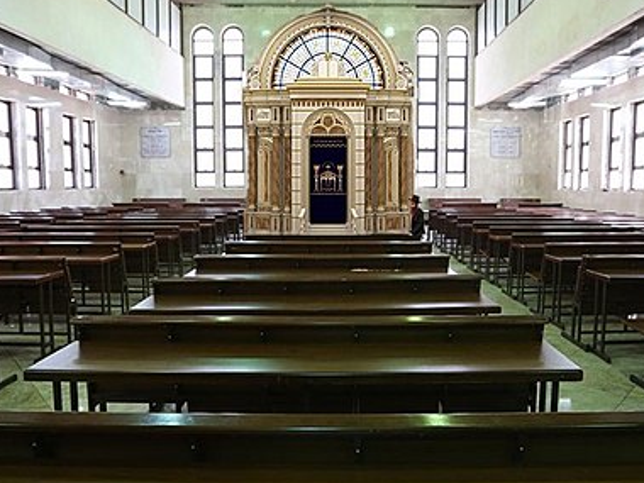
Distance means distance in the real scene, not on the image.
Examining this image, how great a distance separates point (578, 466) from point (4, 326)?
542 centimetres

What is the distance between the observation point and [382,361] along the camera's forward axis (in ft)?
6.92

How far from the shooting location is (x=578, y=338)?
436 cm

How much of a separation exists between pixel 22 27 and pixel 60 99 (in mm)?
4798

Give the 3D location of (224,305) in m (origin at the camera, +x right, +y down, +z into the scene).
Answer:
(-0.52, 0.35, 3.04)

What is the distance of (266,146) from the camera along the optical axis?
10169 millimetres

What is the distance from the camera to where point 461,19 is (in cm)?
1455

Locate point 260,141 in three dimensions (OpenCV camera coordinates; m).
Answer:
(-1.13, -1.86, 10.17)

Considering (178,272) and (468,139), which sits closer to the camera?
(178,272)

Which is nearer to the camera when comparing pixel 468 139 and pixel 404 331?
pixel 404 331

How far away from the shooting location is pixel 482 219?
8164mm

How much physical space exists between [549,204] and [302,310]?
40.9 feet

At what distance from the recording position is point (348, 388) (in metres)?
2.20

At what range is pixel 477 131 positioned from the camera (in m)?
14.8

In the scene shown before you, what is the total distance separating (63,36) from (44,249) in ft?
17.0

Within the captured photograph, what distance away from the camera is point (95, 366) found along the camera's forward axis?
2.11 meters

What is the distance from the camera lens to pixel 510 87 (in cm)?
1116

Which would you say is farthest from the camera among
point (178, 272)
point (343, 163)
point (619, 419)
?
point (343, 163)

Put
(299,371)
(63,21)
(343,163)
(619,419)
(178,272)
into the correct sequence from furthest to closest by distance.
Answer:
(343,163)
(63,21)
(178,272)
(299,371)
(619,419)

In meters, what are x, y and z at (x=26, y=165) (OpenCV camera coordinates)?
(-5.75, -1.51, 11.07)

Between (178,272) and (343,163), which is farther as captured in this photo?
(343,163)

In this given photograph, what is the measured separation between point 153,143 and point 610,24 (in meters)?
11.9

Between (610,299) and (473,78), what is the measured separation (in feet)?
39.0
